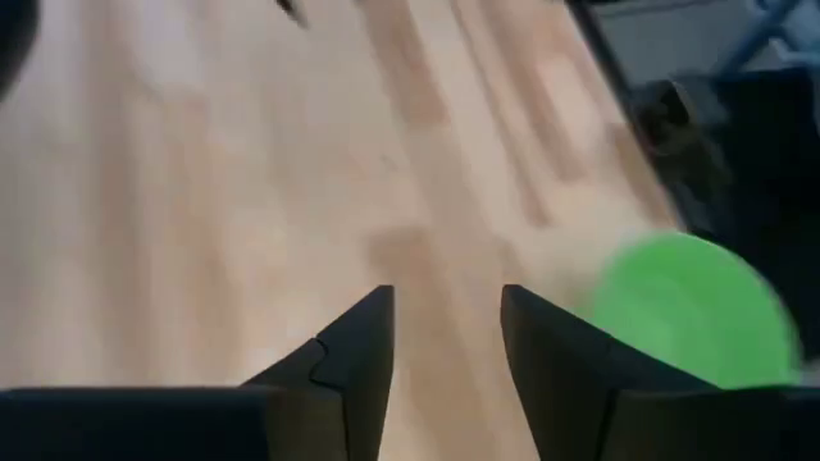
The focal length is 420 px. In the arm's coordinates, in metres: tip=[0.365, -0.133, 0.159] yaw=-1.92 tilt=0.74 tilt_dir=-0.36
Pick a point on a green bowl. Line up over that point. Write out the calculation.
Green bowl: pixel (684, 302)
Where the gripper would land: (427, 363)
Error right in the image: about 0.164 m
Error up in the image: about 0.036 m
Image right, in the arm's axes = (cos(yaw), sin(yaw)) = (cos(-1.92), sin(-1.92)) = (-0.342, -0.940)
Image up, in the arm's axes = (-sin(yaw), cos(yaw)) = (0.940, -0.342)
Move = error right * image right + error up * image up = 0.164 * (-0.342, -0.940) + 0.036 * (0.940, -0.342) = (-0.022, -0.166) m
Goal = tip + move = (0.365, -0.133) + (-0.022, -0.166) = (0.343, -0.299) m
Distance to move = sqrt((-0.022)^2 + (-0.166)^2) = 0.167 m
Already lined up (within 0.02 m)? 0.167 >= 0.02, so no
